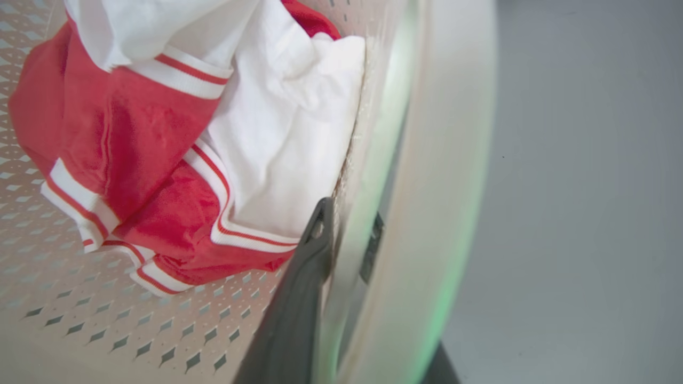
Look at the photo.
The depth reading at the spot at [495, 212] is 13.0 inches.
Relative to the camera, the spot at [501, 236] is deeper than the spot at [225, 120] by 5.7 inches.
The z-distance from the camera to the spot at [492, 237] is 13.0 inches.
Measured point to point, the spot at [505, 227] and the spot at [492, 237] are 0.8 inches apart.
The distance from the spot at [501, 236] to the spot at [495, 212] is 1.2 inches.
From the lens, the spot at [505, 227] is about 13.0 inches away.
